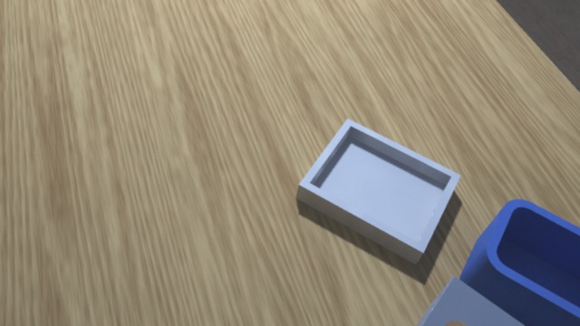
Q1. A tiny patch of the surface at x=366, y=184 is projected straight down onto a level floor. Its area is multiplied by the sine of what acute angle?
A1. 90°

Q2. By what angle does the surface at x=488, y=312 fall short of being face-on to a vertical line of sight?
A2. 0°

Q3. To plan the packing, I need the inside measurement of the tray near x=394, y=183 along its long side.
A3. 82 millimeters

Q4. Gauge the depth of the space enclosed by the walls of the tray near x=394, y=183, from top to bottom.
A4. 11 millimeters

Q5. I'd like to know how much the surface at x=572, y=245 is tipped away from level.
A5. 90°

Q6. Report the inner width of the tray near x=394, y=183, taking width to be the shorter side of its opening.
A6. 65 millimeters

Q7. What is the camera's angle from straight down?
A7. 38°

